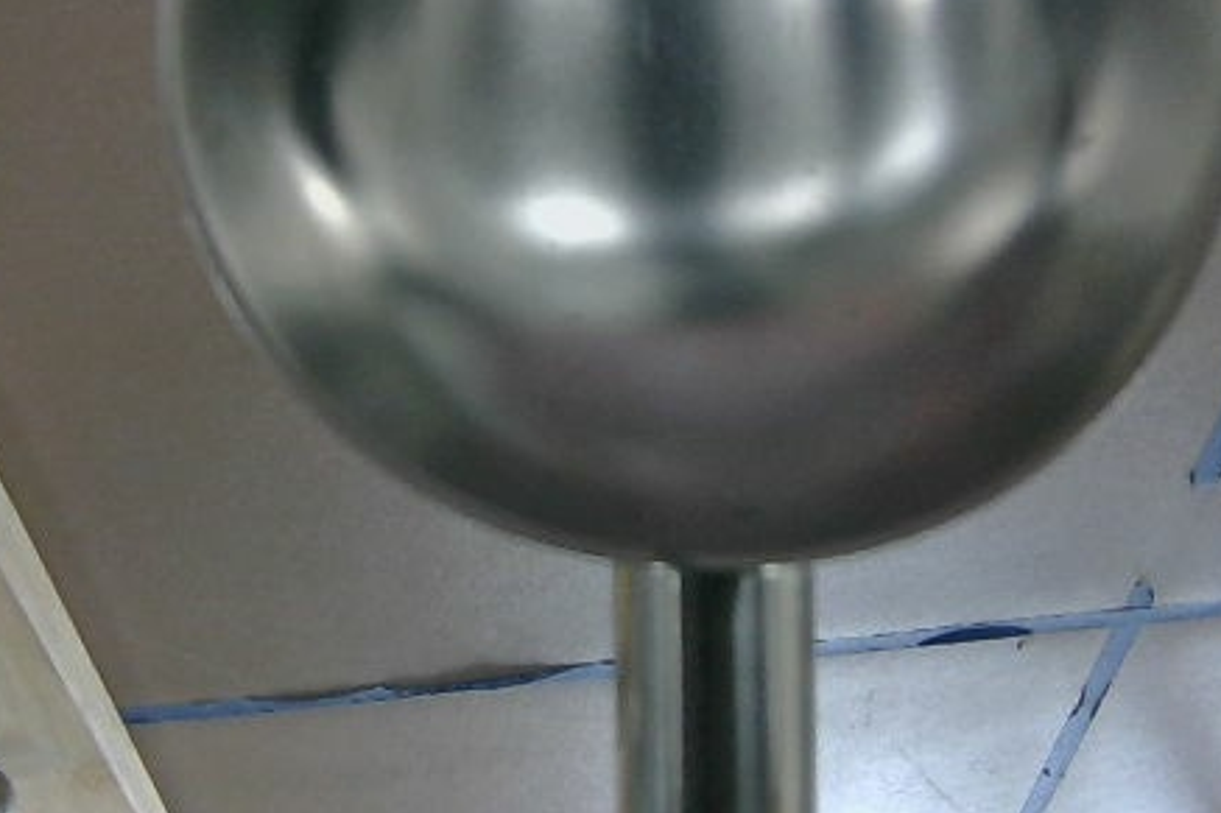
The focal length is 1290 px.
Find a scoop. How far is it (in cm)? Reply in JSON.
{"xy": [699, 88], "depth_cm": 9.6}
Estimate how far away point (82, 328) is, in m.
0.30
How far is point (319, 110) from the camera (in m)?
0.10
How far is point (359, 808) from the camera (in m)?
0.47
